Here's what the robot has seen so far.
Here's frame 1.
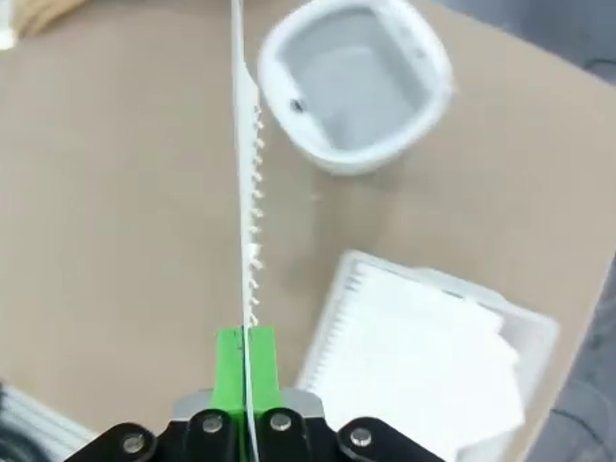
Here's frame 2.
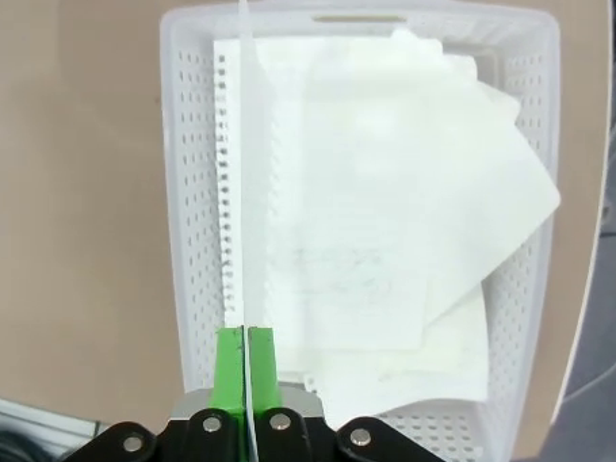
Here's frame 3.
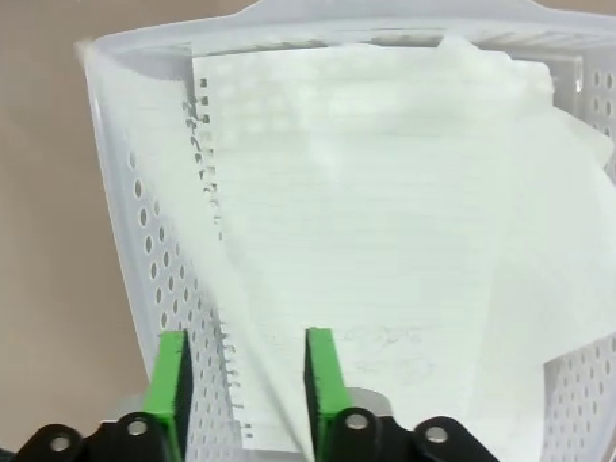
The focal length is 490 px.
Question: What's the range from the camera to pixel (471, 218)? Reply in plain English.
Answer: The camera is separated from pixel (471, 218) by 20.9 cm.

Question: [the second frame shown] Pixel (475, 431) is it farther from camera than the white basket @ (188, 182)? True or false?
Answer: True

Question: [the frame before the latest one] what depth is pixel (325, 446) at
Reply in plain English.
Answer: The distance from the camera to pixel (325, 446) is 10.2 cm.

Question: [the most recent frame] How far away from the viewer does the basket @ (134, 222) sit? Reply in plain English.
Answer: The distance from the camera to the basket @ (134, 222) is 18.1 cm.

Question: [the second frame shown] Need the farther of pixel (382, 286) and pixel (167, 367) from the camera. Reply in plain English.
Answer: Comparing pixel (382, 286) with pixel (167, 367), the object at greater depth is pixel (167, 367).

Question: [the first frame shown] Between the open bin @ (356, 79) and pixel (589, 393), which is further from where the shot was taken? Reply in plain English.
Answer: Between the open bin @ (356, 79) and pixel (589, 393), the one that lies farther from the camera is pixel (589, 393).

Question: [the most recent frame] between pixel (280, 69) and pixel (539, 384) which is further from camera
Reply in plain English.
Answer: Seen from the camera, of pixel (280, 69) and pixel (539, 384) the further one is pixel (539, 384).

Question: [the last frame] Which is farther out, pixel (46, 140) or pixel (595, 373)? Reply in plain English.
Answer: From the camera's viewpoint, the farther of pixel (46, 140) and pixel (595, 373) is pixel (46, 140).

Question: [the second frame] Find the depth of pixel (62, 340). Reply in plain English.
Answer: Pixel (62, 340) appears at a camera distance of 38.3 cm.

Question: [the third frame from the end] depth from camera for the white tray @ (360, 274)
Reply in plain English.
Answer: The white tray @ (360, 274) sits 48.4 cm from the camera.

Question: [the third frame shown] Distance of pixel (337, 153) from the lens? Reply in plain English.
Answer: Pixel (337, 153) has a depth from the camera of 21.3 cm.

